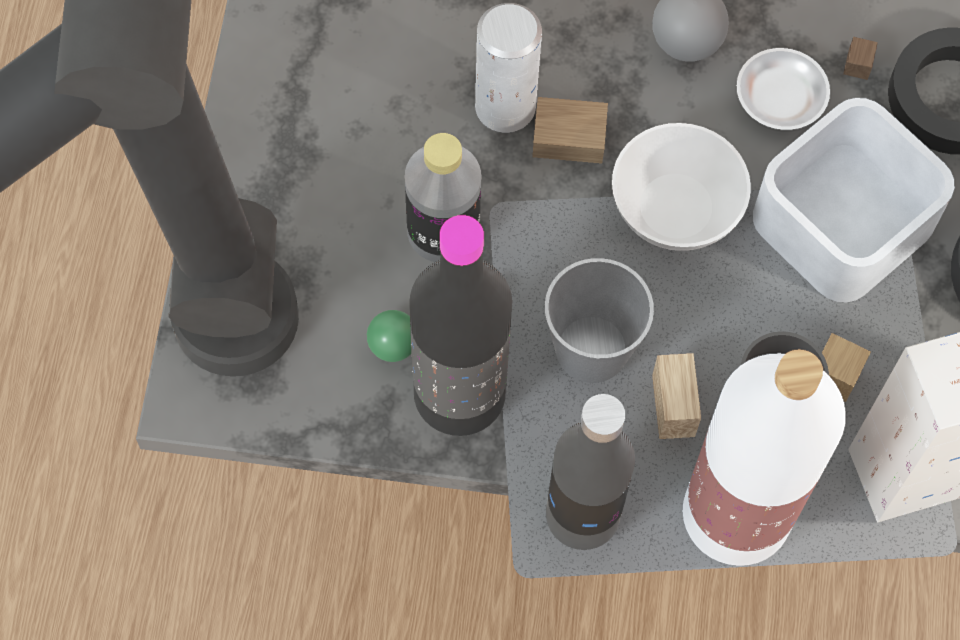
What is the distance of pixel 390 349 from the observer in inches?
63.05

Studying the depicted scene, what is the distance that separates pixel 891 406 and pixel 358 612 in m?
1.144

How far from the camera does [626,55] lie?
175.2 centimetres

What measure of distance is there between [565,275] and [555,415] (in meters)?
0.121

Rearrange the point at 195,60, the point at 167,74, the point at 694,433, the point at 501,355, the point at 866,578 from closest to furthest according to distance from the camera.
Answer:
the point at 167,74 < the point at 501,355 < the point at 694,433 < the point at 866,578 < the point at 195,60

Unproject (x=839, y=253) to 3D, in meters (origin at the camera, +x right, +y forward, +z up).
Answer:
(0.292, 1.598, 0.054)

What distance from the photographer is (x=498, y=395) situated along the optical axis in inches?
61.71

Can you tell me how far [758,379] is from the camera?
4.398 ft

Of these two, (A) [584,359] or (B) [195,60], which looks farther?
(B) [195,60]

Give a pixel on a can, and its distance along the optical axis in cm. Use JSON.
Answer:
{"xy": [507, 67], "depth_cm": 161.2}

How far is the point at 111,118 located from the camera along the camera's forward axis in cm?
124.0

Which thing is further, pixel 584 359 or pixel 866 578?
pixel 866 578

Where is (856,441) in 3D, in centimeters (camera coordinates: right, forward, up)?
(30.2, 158.1, -9.7)

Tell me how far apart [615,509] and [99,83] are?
1.745 feet

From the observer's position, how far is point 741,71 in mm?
1728

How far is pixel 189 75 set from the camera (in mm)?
1289

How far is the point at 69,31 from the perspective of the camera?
3.951 ft

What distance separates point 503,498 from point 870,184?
955 mm
